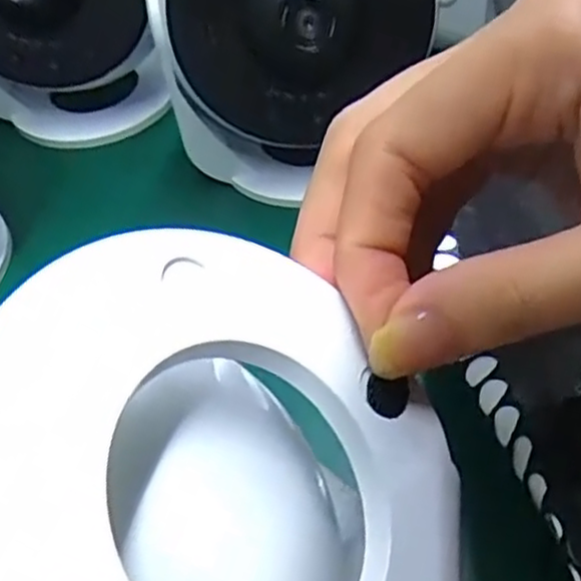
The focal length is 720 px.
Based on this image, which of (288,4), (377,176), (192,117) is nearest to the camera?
(377,176)

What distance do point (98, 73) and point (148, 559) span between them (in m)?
0.264

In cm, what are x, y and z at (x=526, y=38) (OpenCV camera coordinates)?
(3.9, -4.1, 11.4)

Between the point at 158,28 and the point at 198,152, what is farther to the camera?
the point at 198,152

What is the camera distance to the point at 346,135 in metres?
0.138

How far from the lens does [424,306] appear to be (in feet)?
0.400

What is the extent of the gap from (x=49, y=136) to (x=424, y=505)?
11.36 inches

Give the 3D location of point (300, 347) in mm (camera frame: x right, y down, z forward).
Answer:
(2, 9, 123)

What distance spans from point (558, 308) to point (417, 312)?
2.3 centimetres

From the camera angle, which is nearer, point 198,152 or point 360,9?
point 360,9

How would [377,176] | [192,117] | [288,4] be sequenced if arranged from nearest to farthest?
1. [377,176]
2. [288,4]
3. [192,117]

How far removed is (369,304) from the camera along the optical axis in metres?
0.125

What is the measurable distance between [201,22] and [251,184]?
0.072 m

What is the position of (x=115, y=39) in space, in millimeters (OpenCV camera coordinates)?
(-75, -109, 313)

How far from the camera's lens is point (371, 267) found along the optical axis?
0.126m

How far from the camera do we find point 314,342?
0.409ft

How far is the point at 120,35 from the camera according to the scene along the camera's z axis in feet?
1.025

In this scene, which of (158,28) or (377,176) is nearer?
(377,176)

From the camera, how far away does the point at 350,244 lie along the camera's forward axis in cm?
12.7

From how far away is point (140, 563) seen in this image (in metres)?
0.103

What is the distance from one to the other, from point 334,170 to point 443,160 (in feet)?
0.077

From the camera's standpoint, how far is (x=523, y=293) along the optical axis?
0.116m

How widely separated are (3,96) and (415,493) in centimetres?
31.1
